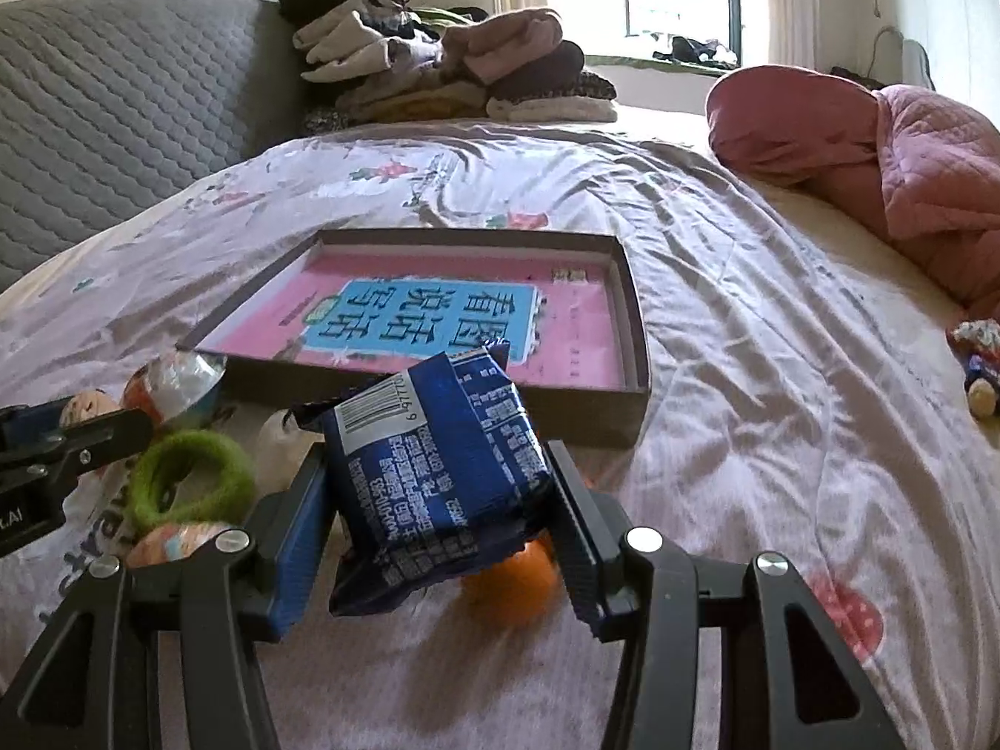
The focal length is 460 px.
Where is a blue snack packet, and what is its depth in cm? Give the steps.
Location: (438, 470)
Edge pixels: (341, 514), (531, 429)
Size in pixels = sqrt((531 - 341)**2 + (514 - 429)**2) = 208 px
Actual size ~ 4.7 cm
Depth = focal length * actual size / size in pixels = 460 * 4.7 / 208 = 10.4 cm
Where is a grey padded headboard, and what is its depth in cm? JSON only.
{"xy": [170, 92], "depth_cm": 82.0}
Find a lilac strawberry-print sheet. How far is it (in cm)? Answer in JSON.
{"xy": [808, 426], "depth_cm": 19.9}
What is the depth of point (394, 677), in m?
0.13
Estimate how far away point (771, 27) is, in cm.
167.5
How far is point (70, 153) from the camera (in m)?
0.60
